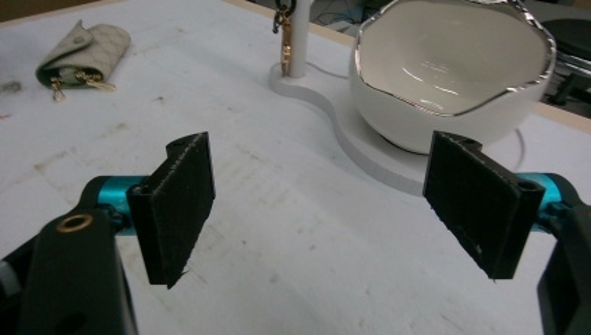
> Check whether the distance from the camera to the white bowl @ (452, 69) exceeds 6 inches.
yes
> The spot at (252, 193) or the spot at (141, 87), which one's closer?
the spot at (252, 193)
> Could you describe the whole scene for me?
Two dark gripper fingers with teal parts reach over a scuffed white tabletop. Beyond them, a white bowl with a shiny metallic rim rests on a wavy-edged pale base with an upright post, where something dark and gold-coloured hangs. A small quilted pouch with gold-coloured zip pulls lies at the upper left.
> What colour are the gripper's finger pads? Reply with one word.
Black
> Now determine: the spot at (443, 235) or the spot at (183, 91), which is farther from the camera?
the spot at (183, 91)
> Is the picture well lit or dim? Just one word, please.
Dim
